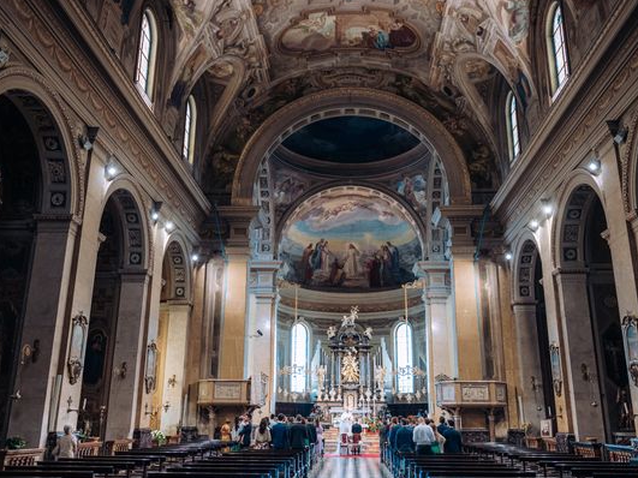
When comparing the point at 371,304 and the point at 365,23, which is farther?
the point at 371,304

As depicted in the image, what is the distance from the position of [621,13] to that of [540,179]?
6143 mm

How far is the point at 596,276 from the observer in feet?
47.9

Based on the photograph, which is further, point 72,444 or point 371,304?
point 371,304

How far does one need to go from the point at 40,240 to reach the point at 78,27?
156 inches

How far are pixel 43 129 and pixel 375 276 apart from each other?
27284mm

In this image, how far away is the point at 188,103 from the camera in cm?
1960

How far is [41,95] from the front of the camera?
10385 millimetres

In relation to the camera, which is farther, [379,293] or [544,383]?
[379,293]

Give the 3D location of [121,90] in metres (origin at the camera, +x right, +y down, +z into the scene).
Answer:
(-4.23, -3.19, 13.21)

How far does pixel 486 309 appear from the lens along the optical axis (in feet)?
65.4

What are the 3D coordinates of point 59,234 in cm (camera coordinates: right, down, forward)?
(-483, -8, 1149)

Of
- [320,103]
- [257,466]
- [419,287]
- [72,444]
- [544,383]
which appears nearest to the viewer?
[257,466]

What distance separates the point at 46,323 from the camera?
36.0ft

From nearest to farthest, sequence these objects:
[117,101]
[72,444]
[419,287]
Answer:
[72,444]
[117,101]
[419,287]

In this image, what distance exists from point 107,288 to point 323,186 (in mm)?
15377

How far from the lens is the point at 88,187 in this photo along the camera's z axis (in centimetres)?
1210

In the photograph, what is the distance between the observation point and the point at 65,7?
10532mm

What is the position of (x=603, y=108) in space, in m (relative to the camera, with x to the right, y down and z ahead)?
(5.78, -2.65, 12.13)

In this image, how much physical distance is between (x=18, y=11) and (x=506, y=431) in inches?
651

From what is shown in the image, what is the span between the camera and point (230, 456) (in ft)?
33.4

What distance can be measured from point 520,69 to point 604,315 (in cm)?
704

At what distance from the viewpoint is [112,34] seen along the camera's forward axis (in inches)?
509
